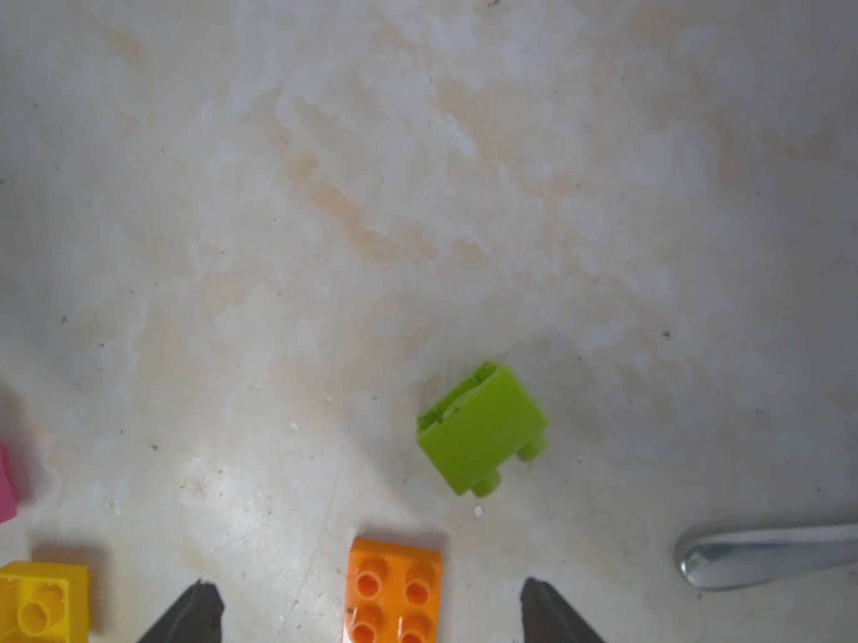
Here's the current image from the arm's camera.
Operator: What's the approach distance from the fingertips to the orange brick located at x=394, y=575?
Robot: 1.3 in
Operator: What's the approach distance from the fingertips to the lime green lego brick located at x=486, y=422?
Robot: 1.3 in
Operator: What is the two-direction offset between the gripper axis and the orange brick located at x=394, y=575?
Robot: right: 0.3 in / down: 1.5 in
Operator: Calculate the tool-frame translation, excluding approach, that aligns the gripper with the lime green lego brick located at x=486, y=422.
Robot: right: 1.2 in / up: 0.8 in
